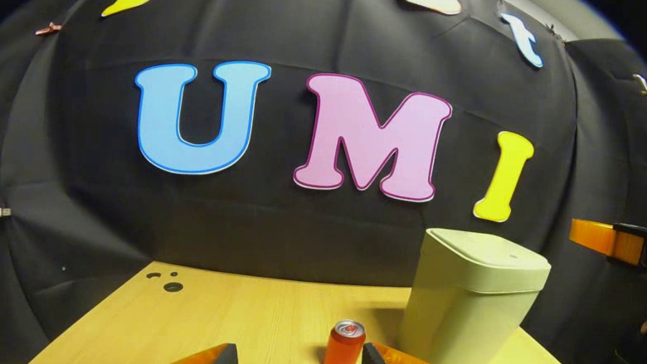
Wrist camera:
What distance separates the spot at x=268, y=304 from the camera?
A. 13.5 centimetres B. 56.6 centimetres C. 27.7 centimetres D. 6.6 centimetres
B

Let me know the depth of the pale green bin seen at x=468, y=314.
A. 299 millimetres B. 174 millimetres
A

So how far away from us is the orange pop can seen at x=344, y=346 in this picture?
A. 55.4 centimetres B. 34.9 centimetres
B

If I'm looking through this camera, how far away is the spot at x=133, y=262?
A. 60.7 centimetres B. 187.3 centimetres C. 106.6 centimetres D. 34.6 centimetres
A

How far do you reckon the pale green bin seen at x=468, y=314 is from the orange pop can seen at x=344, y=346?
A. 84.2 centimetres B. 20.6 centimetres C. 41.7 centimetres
B

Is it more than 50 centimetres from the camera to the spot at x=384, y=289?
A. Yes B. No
A

